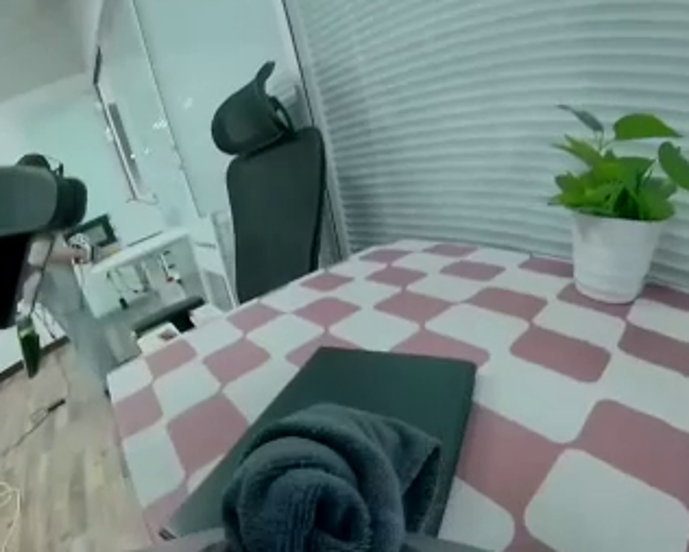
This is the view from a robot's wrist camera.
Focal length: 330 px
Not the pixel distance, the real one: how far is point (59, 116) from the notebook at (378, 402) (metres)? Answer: I get 3.96 m.
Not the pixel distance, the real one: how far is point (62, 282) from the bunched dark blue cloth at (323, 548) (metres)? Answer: I get 2.01 m.
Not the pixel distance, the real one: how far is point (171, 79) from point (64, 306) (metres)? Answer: I get 1.28 m.
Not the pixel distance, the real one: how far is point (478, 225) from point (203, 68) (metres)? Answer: I get 1.15 m.
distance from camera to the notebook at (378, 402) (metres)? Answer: I'd estimate 0.23 m.
